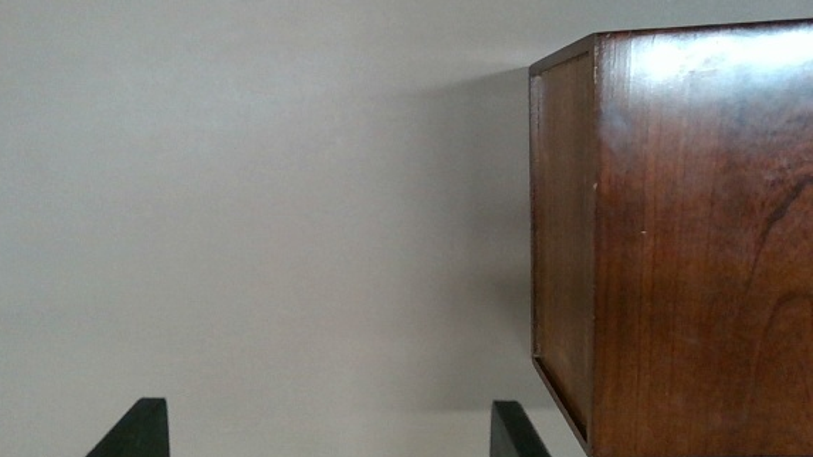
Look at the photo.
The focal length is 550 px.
camera range to the wooden box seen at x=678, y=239 = 42cm.
sideways alignment to the wooden box = 25cm right.
